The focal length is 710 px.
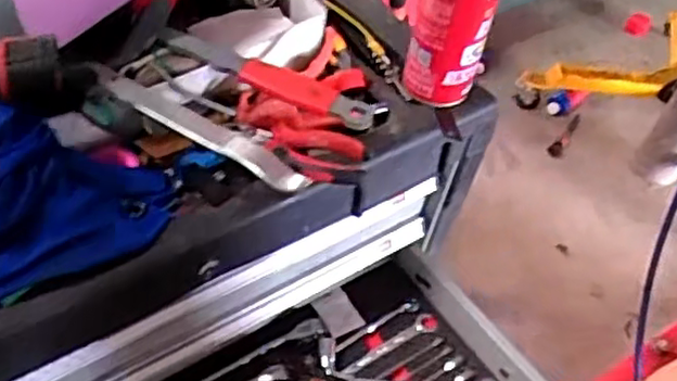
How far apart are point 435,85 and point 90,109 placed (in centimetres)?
33.6

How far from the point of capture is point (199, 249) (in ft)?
1.935

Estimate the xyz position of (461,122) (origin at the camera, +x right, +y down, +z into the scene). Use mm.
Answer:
(119, -69, 736)

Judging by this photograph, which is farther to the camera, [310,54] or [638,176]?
[638,176]

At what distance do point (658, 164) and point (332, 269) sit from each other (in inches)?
65.47

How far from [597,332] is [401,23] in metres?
1.317

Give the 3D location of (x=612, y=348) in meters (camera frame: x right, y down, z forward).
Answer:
(0.656, 0.384, 1.920)

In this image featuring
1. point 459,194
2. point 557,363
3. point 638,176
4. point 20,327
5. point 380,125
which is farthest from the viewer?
point 638,176

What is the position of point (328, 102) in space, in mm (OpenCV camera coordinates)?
(-11, -78, 630)

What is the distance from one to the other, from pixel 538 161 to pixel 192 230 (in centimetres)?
187.4

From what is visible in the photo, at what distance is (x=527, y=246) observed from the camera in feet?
6.785

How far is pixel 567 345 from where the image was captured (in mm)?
1913

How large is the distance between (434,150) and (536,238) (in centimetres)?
144.2

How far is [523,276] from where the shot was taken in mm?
1998

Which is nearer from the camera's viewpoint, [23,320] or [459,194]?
[23,320]

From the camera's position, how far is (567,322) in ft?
6.375

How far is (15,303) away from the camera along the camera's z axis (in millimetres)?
513

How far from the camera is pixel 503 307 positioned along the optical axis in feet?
6.378

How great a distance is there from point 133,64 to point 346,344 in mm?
427

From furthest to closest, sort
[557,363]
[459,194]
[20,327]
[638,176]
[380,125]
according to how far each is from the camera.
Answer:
[638,176], [557,363], [459,194], [380,125], [20,327]

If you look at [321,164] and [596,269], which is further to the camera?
[596,269]

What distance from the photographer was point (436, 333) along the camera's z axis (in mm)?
894

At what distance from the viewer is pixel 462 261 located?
1984 millimetres
